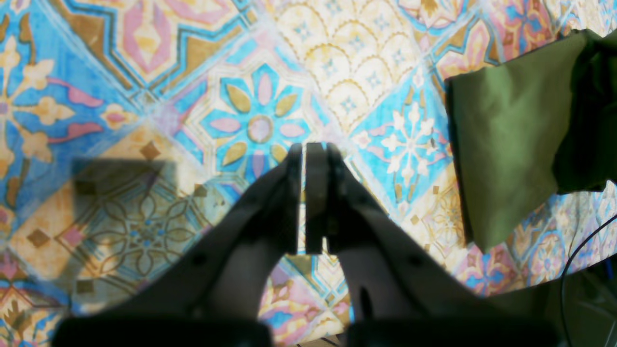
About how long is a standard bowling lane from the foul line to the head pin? It is about 18 metres, or 60 feet, long.
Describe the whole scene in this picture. A colourful surface with a patchwork tile pattern in blue, yellow, pink and white fills most of the view. A dark green piece of cloth, partly folded, lies on the right side, and a thin black cable curves near the lower right corner. The dark gripper reaches in from the bottom, casting a shadow on the surface.
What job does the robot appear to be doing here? Probably folding or handling a garment
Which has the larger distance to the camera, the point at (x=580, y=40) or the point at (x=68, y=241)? The point at (x=580, y=40)
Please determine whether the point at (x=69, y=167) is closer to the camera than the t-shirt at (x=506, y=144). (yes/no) Yes
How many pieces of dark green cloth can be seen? Just one
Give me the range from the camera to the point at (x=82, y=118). 12.7cm
